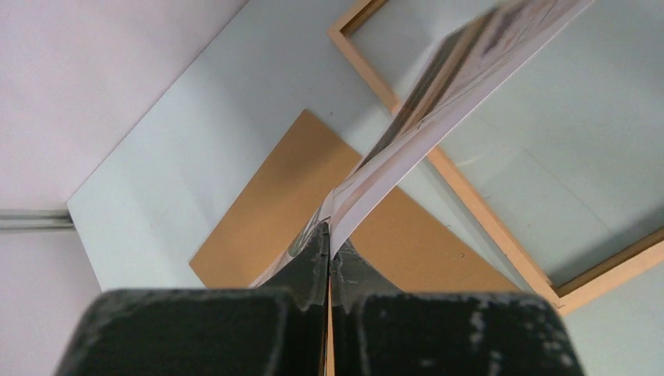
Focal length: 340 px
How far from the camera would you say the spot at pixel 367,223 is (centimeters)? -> 43.2 centimeters.
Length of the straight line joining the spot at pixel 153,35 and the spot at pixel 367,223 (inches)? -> 16.2 inches.
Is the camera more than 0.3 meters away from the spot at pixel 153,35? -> Yes.
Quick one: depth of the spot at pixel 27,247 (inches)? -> 23.7 inches.
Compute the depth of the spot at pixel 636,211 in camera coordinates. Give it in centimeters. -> 33.4 centimeters.
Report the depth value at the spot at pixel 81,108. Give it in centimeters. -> 51.4 centimeters.
